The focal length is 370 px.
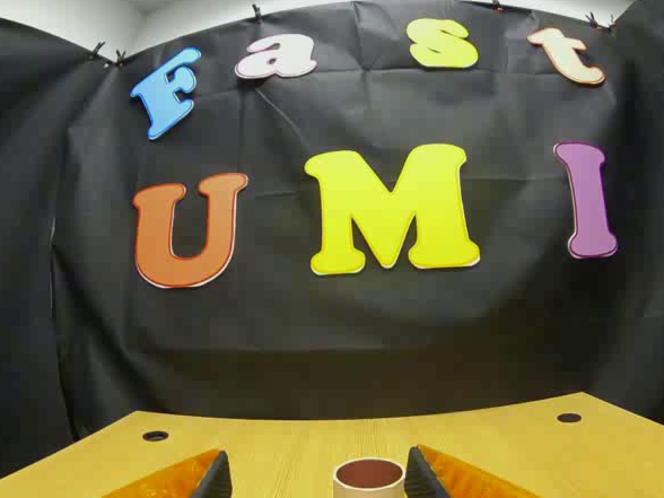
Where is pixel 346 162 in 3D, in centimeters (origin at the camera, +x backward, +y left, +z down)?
(-75.7, -3.1, -21.3)

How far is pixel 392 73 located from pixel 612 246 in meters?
0.69

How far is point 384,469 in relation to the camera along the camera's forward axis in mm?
283

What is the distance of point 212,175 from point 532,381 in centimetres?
87.9

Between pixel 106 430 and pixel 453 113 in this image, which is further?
pixel 453 113

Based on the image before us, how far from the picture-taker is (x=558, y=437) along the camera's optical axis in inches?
16.58

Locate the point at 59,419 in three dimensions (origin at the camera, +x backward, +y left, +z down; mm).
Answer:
(-567, 637, 410)

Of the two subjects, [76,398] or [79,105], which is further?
[79,105]

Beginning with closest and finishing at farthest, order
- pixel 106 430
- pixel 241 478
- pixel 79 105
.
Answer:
pixel 241 478 < pixel 106 430 < pixel 79 105

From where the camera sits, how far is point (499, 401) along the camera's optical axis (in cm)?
63.0

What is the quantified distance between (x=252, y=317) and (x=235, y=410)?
228 mm

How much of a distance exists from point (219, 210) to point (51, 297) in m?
0.47

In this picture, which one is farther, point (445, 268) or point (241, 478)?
point (445, 268)

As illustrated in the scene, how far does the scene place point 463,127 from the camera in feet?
2.48

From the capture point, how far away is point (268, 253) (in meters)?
0.73

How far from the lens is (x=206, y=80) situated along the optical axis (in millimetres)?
881

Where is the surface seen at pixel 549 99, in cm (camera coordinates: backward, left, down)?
(-75.8, -56.3, -47.8)

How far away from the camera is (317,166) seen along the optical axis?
2.491 feet

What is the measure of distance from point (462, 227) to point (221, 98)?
69.6 cm

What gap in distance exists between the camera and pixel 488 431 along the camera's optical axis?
491 millimetres

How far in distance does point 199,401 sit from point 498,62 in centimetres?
121.1

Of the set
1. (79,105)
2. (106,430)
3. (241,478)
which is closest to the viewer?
(241,478)

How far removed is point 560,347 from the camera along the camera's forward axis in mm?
645
